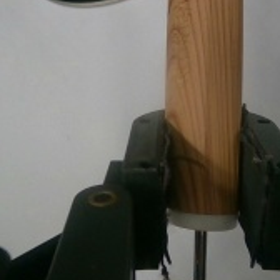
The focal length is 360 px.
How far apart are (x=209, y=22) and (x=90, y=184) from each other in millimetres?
123

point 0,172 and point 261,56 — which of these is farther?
point 0,172

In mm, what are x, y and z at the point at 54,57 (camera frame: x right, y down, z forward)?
(-53, -51, 226)

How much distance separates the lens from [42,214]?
0.658 feet

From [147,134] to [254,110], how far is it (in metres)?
0.10

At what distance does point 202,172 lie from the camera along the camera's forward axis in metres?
0.09

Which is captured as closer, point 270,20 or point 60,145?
point 270,20

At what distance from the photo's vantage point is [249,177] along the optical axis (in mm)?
87

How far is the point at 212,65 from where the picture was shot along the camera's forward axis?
0.307 ft

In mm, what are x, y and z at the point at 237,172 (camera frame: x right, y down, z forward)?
(26, 9, 94)

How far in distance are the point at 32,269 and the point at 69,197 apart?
13.1 centimetres

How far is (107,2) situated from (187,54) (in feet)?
0.47

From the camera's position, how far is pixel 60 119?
21.3cm

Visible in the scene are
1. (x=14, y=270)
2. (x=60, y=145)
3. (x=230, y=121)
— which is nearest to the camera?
(x=14, y=270)

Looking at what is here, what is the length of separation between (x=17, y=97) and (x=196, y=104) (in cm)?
16.2

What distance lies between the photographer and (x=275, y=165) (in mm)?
76

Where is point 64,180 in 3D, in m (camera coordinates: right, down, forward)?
(-0.041, 0.022, 0.201)

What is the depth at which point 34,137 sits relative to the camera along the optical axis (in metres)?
0.21

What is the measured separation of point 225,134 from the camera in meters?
0.09

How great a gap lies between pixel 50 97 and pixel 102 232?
0.547 feet

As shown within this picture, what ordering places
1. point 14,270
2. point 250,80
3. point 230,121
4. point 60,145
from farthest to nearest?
1. point 60,145
2. point 250,80
3. point 230,121
4. point 14,270

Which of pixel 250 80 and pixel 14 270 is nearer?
pixel 14 270

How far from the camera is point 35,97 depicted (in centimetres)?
22.3
